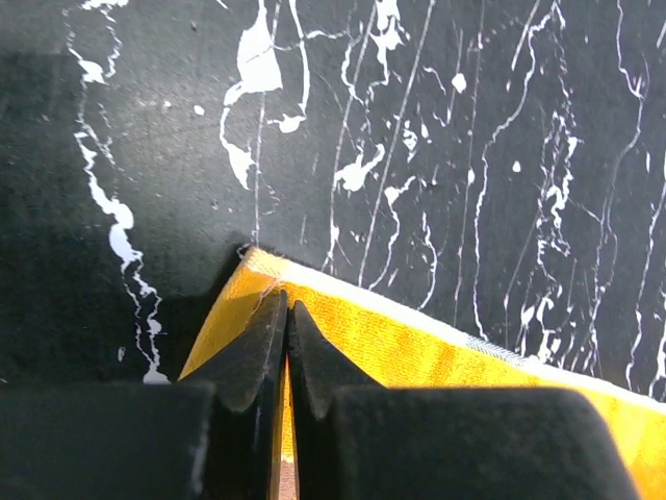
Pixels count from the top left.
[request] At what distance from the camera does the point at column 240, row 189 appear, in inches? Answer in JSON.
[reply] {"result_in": 5.3}
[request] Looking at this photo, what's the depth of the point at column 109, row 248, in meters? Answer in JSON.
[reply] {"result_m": 0.118}
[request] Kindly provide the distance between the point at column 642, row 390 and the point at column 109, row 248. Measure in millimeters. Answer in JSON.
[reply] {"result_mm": 338}
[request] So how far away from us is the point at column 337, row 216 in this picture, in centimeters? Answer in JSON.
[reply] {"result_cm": 15.5}
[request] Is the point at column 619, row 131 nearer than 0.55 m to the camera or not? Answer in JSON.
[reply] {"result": true}
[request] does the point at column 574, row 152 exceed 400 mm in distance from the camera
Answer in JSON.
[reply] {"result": false}
